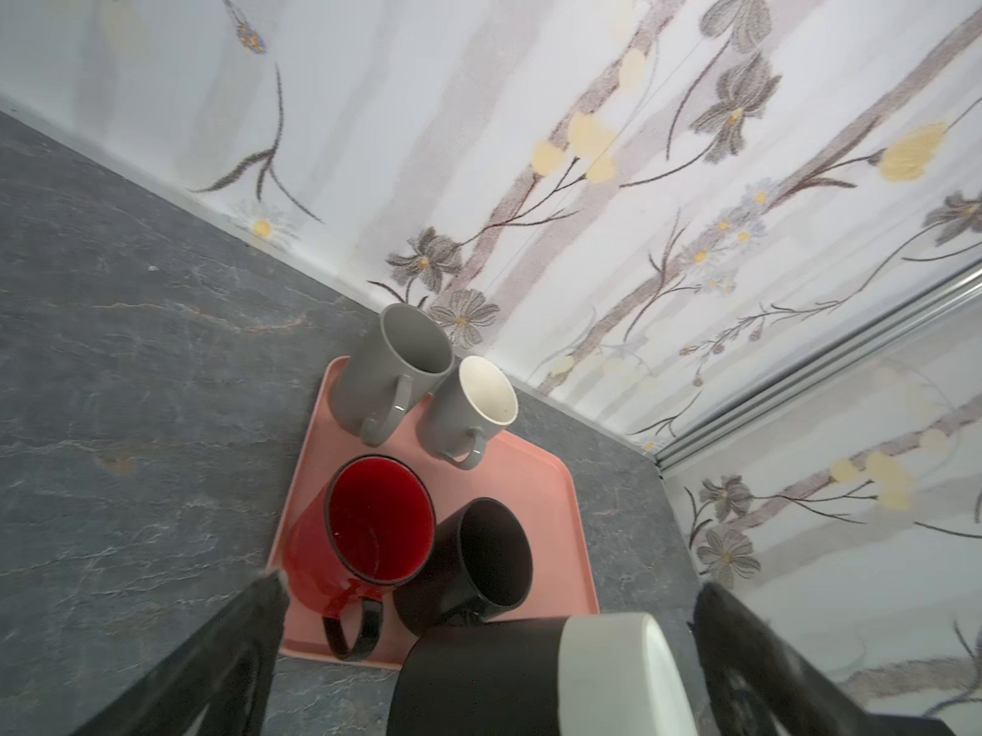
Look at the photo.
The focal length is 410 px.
Compute the distance along the gripper's forward axis from the finger tips to the mug at x=528, y=676.
Approximately 2.6 cm

what correction lines the end effector up with the mug at x=528, y=676? horizontal and vertical
Right 1.6 cm; down 7.8 cm

